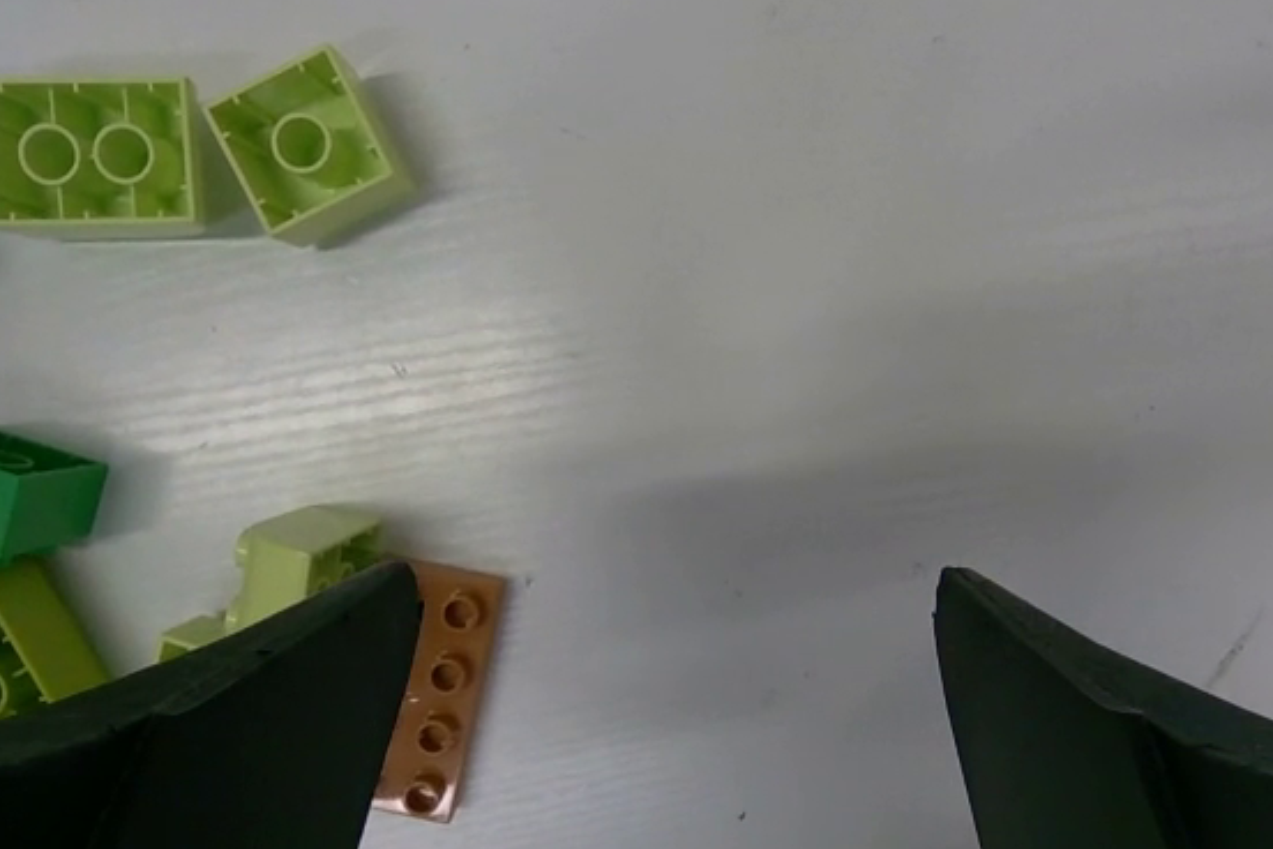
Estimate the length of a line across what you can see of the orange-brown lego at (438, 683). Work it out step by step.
Actual span ≈ 6.3 cm
Edges: (417, 815), (458, 569)
Apparent span = √((458 − 417)² + (815 − 569)²) = 249 px
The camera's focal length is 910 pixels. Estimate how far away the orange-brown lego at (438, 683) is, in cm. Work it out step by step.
Distance from the camera = focal length × actual span / apparent span = 910 × 6.3 / 249 = 23.0 cm
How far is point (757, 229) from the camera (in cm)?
22.6
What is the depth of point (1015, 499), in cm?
23.6
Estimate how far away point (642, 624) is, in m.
0.234
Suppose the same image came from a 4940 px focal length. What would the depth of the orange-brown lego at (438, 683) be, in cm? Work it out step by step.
Distance from the camera = focal length × actual span / apparent span = 4940 × 6.3 / 249 = 125.0 cm
